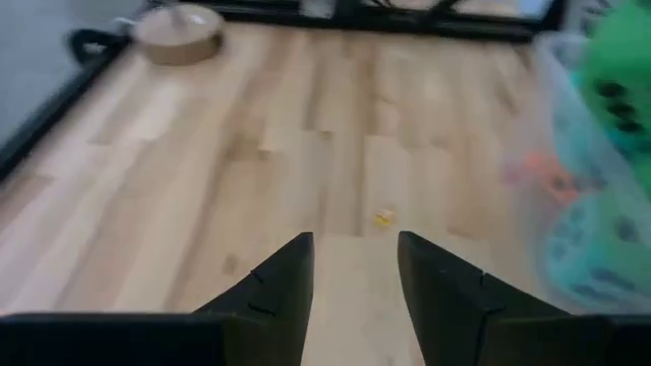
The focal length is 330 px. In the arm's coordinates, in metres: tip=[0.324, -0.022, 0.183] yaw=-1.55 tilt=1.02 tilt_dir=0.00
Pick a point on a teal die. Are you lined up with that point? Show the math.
Teal die: pixel (597, 252)
Spot straight below the gripper: (333, 364)
Error right in the image: about 0.201 m
Error up in the image: about 0.063 m
Image right, in the arm's axes = (cos(yaw), sin(yaw)) = (cos(-1.55), sin(-1.55)) = (0.021, -1.000)
Image up, in the arm's axes = (-sin(yaw), cos(yaw)) = (1.000, 0.021)
Move = error right * image right + error up * image up = 0.201 * (0.021, -1.000) + 0.063 * (1.000, 0.021) = (0.067, -0.200) m
Target = tip + move = (0.324, -0.022) + (0.067, -0.200) = (0.391, -0.222) m
Length of the move = sqrt(0.067^2 + (-0.200)^2) = 0.211 m
Lined up (within 0.02 m)? 0.211 >= 0.02, so no
